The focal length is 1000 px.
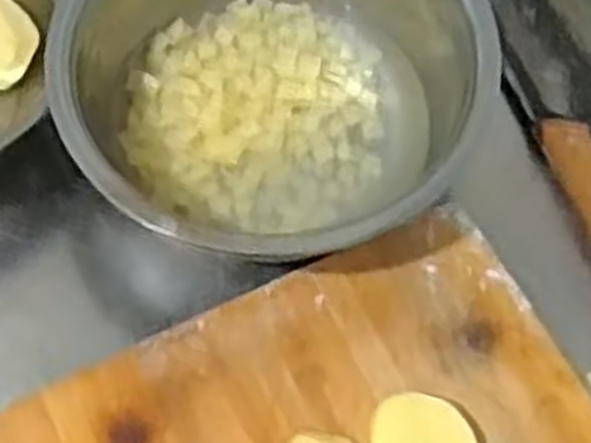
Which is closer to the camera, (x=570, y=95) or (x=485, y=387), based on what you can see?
(x=485, y=387)

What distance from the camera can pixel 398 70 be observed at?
688mm

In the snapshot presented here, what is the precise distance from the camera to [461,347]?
0.59m

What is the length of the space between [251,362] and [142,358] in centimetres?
6.3

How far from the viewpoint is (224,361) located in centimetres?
58.2

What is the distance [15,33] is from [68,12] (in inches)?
3.06

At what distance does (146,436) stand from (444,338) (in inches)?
7.11

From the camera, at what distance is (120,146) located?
653 millimetres

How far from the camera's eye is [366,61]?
69.0 centimetres

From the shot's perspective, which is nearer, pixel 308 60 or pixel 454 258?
pixel 454 258

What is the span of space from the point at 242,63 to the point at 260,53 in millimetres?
15

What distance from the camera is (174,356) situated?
1.916ft

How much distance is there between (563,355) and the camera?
0.59 m

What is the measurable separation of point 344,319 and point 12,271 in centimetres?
21.4

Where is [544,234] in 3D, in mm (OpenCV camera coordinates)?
(162, 8, 656)

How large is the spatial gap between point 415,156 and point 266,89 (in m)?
0.11

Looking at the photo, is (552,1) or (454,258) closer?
(454,258)

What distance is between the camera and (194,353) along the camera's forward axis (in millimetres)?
584

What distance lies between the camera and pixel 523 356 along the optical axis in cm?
58.8

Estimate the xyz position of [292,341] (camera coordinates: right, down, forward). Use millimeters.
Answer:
(-2, 70, 588)

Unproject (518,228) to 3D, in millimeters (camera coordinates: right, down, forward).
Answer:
(145, 4, 658)
